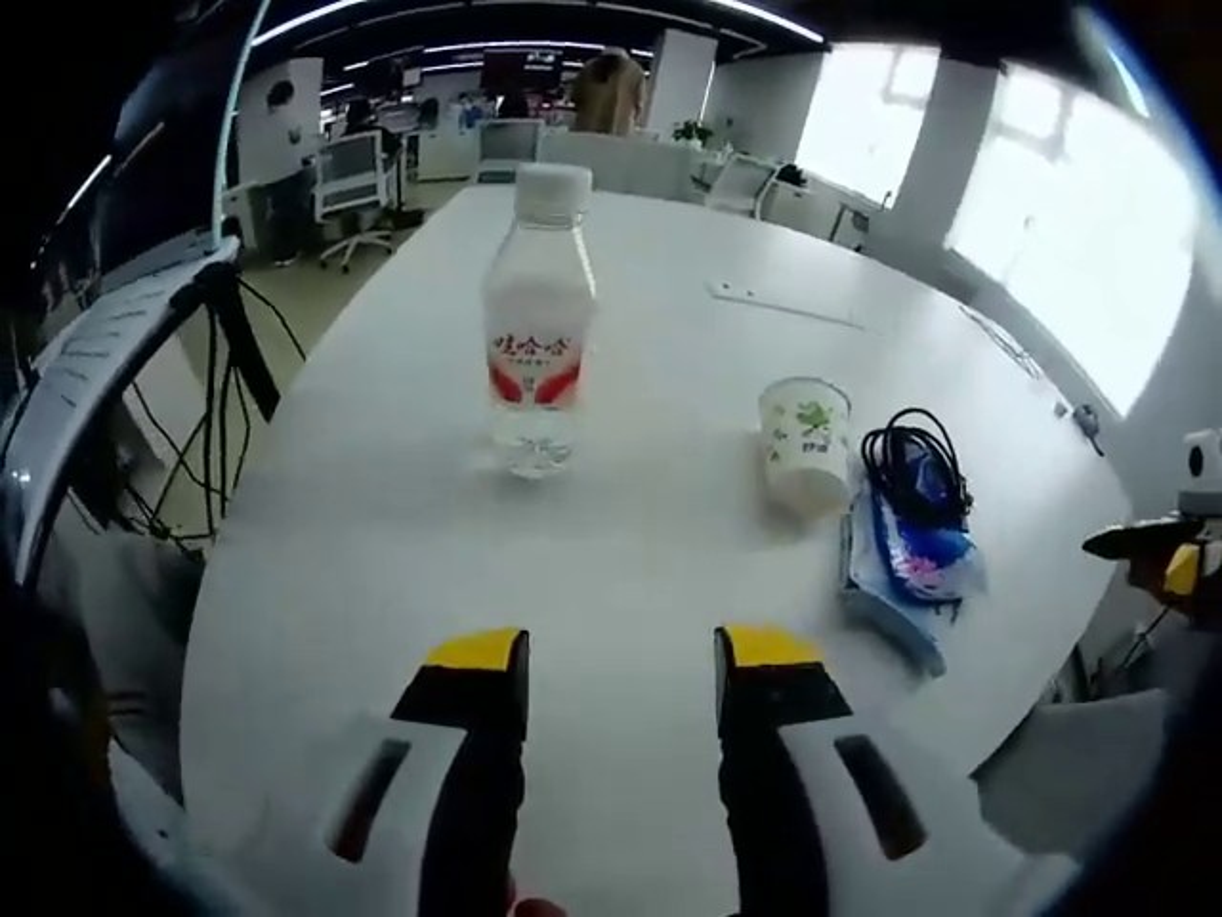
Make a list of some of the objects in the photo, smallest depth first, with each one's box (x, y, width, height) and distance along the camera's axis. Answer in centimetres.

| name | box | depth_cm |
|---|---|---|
| clear plastic bottle | [483, 164, 113, 314] | 15.9 |
| blue tissue pack | [842, 483, 141, 193] | 20.8 |
| paper cup | [758, 376, 94, 142] | 24.5 |
| coiled black cable | [861, 407, 111, 120] | 27.3 |
| white office chair | [540, 132, 94, 61] | 90.4 |
| white office chair | [315, 132, 78, 141] | 166.2 |
| white office chair | [472, 118, 70, 65] | 194.7 |
| white office chair | [703, 153, 74, 67] | 205.1 |
| green potted plant | [672, 120, 42, 27] | 258.9 |

